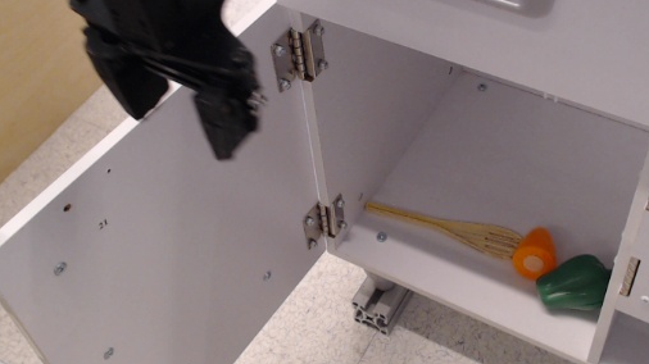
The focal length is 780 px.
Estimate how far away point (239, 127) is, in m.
0.38
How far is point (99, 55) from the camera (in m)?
0.36
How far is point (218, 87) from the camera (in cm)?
33.8
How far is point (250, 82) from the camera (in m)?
0.34
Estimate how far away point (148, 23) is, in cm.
31.9
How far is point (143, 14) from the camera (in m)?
0.32
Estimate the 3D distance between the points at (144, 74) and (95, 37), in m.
0.03
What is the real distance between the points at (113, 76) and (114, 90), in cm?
1.5
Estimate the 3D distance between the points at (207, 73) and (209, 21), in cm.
2.3
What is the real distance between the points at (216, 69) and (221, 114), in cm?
2.4
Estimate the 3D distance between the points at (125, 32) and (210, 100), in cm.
4.7
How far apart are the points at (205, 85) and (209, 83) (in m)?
0.006
